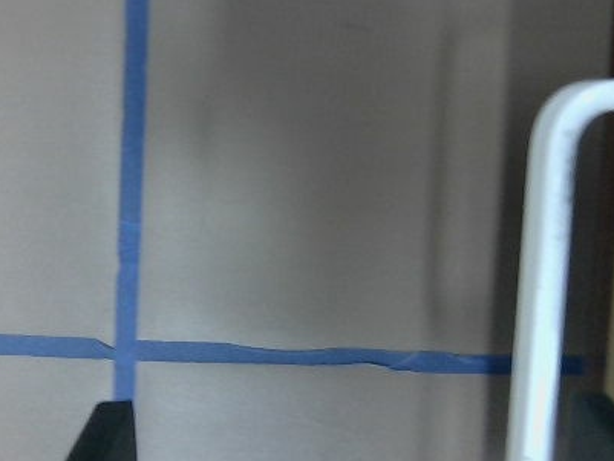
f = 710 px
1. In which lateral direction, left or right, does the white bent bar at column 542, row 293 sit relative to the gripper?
That's right.
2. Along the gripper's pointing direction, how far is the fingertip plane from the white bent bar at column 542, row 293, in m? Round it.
Approx. 0.03 m.
